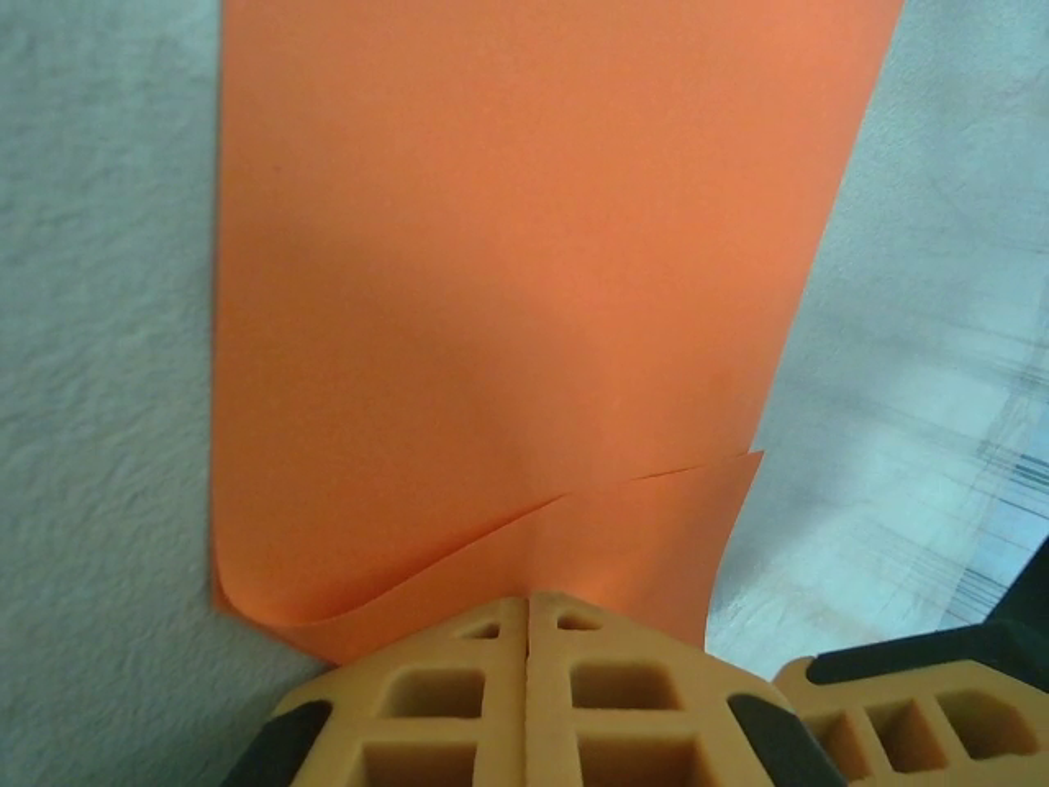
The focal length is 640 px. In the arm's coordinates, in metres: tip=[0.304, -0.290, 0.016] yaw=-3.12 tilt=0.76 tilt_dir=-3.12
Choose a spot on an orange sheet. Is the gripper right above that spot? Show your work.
Orange sheet: pixel (518, 228)
Where the gripper would land: (518, 618)
Offset right in the picture ≈ -0.002 m
Offset up in the picture ≈ 0.057 m
Picture right, in the arm's axes = (cos(yaw), sin(yaw)) = (cos(-3.12), sin(-3.12)) = (-1.000, -0.022)
Picture up, in the arm's axes = (-sin(yaw), cos(yaw)) = (0.022, -1.000)
Move = offset right × picture right + offset up × picture up = -0.002 × (-1.000, -0.022) + 0.057 × (0.022, -1.000) = (0.003, -0.057) m
Goal = tip + move = (0.304, -0.290) + (0.003, -0.057) = (0.307, -0.347) m
Length of the move = √(0.003² + (-0.057)²) = 0.057 m
Lined up (within 0.02 m)? 0.057 ≥ 0.02, so no
